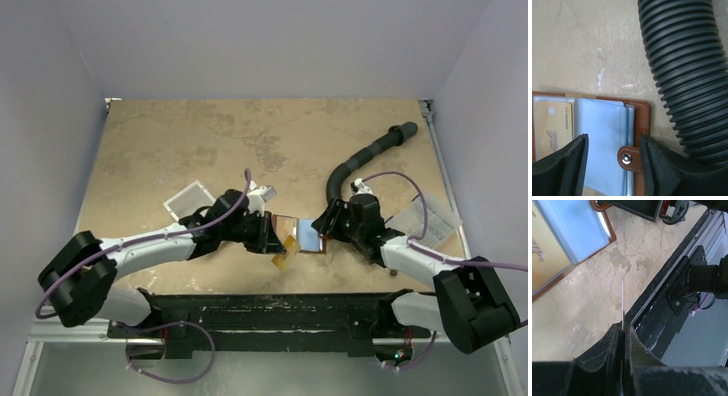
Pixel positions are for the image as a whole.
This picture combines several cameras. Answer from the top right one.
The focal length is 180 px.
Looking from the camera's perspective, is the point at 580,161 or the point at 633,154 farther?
the point at 633,154

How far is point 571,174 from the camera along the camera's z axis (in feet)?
0.282

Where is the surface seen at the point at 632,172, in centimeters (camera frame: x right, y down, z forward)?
(0.2, 6.6, 15.7)

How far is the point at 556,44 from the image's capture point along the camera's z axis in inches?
8.24

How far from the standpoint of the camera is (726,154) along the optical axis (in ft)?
0.325

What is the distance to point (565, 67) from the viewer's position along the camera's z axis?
0.205 m

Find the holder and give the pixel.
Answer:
(603, 138)

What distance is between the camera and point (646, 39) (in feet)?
0.394

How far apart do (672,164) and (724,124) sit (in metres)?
0.043

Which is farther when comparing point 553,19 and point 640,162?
point 553,19

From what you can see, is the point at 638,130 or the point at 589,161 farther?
the point at 589,161

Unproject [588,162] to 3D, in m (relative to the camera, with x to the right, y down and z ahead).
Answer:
(-0.043, 0.067, 0.181)

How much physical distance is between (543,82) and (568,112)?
0.073 meters

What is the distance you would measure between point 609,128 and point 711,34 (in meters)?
0.111

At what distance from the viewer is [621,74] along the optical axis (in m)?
0.170

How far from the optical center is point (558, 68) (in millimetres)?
211

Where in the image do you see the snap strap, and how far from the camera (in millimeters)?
(626, 159), 154 millimeters

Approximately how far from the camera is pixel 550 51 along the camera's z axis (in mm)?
215

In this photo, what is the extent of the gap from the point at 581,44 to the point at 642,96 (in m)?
0.092
